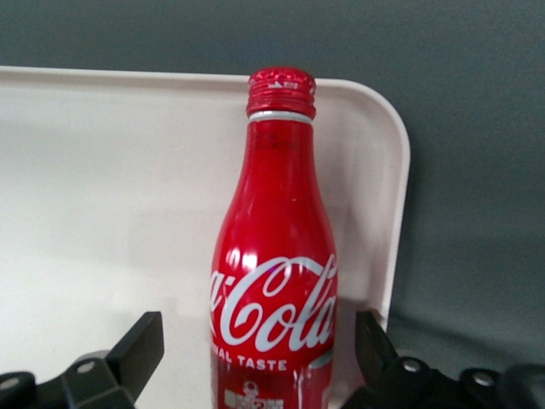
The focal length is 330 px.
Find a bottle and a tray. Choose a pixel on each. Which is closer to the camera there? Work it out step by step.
Bottle: at (273, 283), depth ≈ 12.1 cm
Tray: at (120, 162), depth ≈ 19.0 cm
Comparison: 12.1 < 19.0
Answer: bottle
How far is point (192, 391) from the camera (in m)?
0.177
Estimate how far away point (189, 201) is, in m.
0.179
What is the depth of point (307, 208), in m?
0.128
